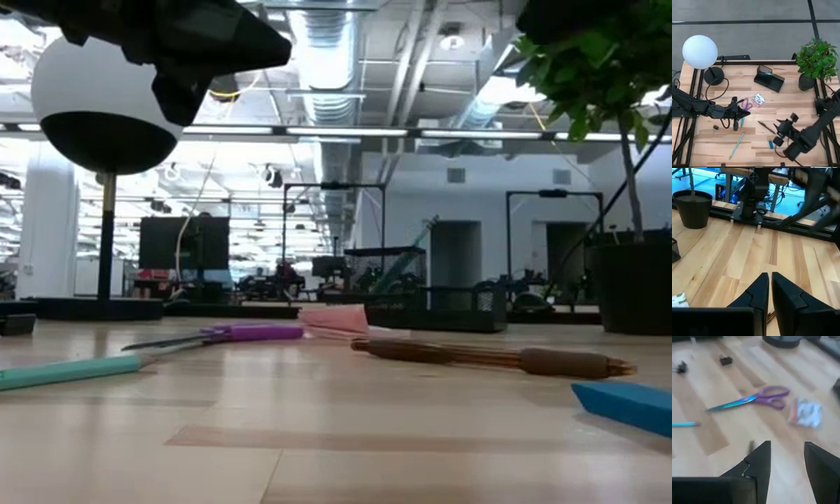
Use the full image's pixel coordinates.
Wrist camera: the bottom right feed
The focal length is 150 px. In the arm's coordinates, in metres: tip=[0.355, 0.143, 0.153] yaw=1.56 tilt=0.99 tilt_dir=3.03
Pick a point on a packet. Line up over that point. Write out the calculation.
Packet: pixel (807, 412)
Spot straight below the gripper: (764, 493)
Gap right in the image ~ 0.096 m
Gap up in the image ~ 0.182 m
Image right, in the arm's axes = (cos(yaw), sin(yaw)) = (cos(1.56), sin(1.56)) = (0.011, 1.000)
Image up, in the arm's axes = (-sin(yaw), cos(yaw)) = (-1.000, 0.011)
Move = gap right * image right + gap up * image up = 0.096 * (0.011, 1.000) + 0.182 * (-1.000, 0.011) = (-0.181, 0.098) m
Target = tip + move = (0.355, 0.143) + (-0.181, 0.098) = (0.174, 0.241) m
Distance to move = sqrt((-0.181)**2 + 0.098**2) = 0.206 m
Already lined up (within 0.02 m)? 0.206 >= 0.02, so no
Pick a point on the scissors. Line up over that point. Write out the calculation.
Scissors: pixel (758, 399)
Spot straight below the gripper: (764, 493)
Gap right in the image ~ -0.022 m
Gap up in the image ~ 0.211 m
Image right, in the arm's axes = (cos(yaw), sin(yaw)) = (cos(1.56), sin(1.56)) = (0.011, 1.000)
Image up, in the arm's axes = (-sin(yaw), cos(yaw)) = (-1.000, 0.011)
Move = gap right * image right + gap up * image up = -0.022 * (0.011, 1.000) + 0.211 * (-1.000, 0.011) = (-0.211, -0.020) m
Target = tip + move = (0.355, 0.143) + (-0.211, -0.020) = (0.144, 0.123) m
Distance to move = sqrt((-0.211)**2 + (-0.020)**2) = 0.212 m
Already lined up (within 0.02 m)? 0.212 >= 0.02, so no
